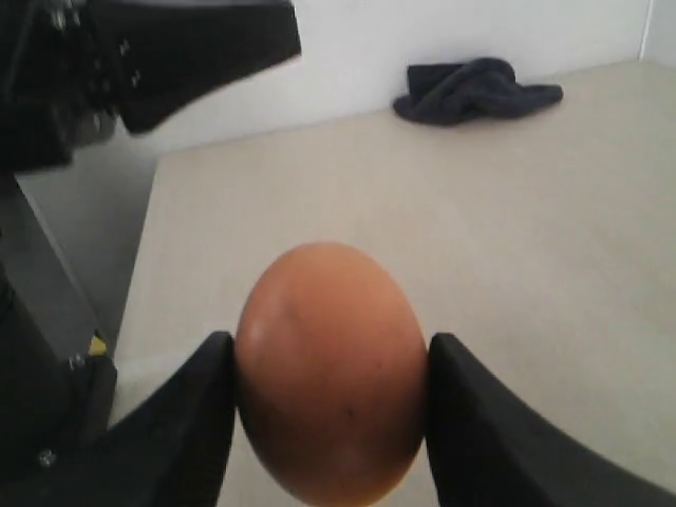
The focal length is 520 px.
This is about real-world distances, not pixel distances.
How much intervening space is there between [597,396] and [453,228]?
0.657ft

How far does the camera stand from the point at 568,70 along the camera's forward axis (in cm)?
77.0

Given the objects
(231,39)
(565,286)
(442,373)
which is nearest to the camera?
(442,373)

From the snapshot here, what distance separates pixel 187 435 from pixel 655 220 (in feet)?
1.567

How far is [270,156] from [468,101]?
0.258m

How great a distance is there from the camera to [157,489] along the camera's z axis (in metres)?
0.066

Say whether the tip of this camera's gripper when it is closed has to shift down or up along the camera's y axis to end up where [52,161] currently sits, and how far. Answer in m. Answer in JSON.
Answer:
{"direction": "up", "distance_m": 0.057}

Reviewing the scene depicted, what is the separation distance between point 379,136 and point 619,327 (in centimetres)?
39.6

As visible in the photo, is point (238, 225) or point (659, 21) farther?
point (659, 21)

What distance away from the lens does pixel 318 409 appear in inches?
3.81

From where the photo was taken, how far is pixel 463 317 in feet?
1.253

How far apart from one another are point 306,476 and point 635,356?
306 mm

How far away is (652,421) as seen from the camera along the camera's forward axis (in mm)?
295

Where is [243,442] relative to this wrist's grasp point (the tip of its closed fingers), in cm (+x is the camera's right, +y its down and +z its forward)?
(-5.6, 9.5, 19.6)

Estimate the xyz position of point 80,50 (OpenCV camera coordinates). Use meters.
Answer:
(-0.088, -0.063, 0.181)

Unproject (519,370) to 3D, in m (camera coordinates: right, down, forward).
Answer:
(0.117, 0.089, 0.336)

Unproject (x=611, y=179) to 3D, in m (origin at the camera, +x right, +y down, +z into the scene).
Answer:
(0.270, -0.052, 0.517)

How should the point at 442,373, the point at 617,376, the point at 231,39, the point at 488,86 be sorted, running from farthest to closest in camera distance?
1. the point at 488,86
2. the point at 617,376
3. the point at 231,39
4. the point at 442,373

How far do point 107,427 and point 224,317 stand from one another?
11.2 cm

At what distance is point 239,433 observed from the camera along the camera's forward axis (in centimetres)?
32.1

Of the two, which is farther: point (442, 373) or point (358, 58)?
point (358, 58)

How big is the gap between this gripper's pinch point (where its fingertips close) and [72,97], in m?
0.139

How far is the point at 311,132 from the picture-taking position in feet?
2.346

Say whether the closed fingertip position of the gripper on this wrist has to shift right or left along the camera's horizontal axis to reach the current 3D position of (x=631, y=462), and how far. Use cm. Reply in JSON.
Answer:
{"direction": "right", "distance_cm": 15.6}

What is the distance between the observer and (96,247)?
29.71 inches

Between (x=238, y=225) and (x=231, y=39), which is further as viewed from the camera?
(x=238, y=225)

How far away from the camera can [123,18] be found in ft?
0.581
